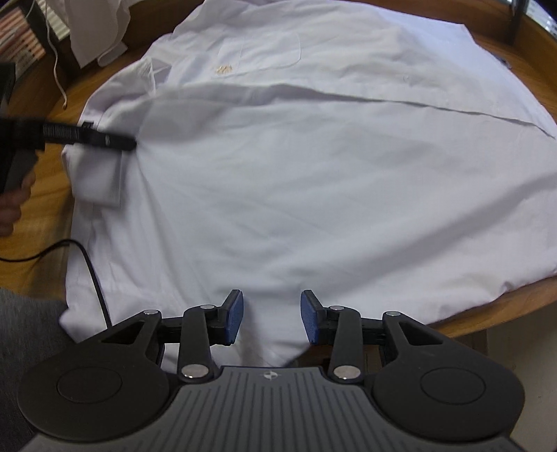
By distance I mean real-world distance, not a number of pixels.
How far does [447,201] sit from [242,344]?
0.19m

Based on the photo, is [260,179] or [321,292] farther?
[260,179]

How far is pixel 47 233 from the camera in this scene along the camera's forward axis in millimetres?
248

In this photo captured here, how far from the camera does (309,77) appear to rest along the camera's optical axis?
25.5cm

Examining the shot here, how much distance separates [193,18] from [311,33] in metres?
0.21

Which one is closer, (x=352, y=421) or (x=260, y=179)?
(x=352, y=421)

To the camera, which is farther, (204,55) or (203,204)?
(204,55)

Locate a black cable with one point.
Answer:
(94, 275)

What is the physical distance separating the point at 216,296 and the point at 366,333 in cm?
12.2

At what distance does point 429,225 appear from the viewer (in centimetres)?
17.5

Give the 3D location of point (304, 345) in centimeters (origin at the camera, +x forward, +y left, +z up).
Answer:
(15.9, -2.4, -7.2)

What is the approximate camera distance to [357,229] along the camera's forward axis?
182 millimetres

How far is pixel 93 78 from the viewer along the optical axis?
16.15 inches

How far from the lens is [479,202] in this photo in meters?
0.17

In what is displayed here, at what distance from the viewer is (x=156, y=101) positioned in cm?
23.2

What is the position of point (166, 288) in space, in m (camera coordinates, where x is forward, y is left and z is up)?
(0.187, 0.078, -0.040)

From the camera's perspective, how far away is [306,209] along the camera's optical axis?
0.636 ft

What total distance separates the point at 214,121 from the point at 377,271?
0.662 feet
